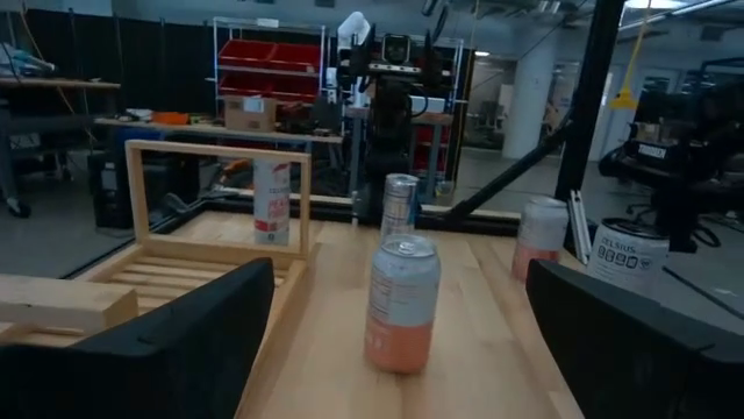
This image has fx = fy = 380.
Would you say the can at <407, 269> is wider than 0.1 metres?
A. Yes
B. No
B
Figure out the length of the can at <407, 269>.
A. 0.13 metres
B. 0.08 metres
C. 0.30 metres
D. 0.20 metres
A
